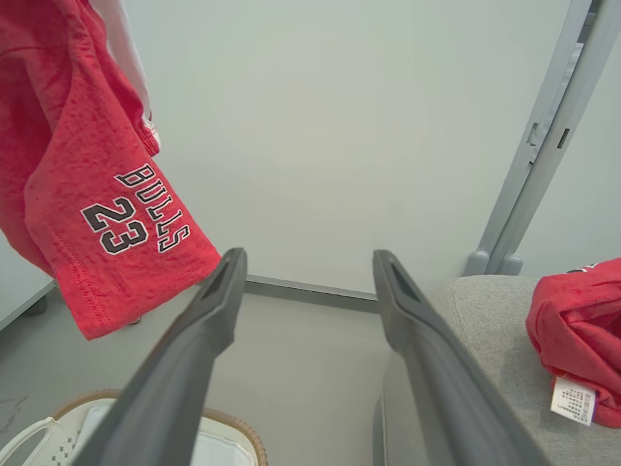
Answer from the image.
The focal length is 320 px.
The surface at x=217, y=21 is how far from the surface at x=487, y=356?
24.5in
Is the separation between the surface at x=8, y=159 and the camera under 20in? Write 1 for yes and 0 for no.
1
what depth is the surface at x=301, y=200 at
26.4in
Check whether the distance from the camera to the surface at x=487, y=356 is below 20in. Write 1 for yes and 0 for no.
1
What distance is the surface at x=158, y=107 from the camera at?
24.0in
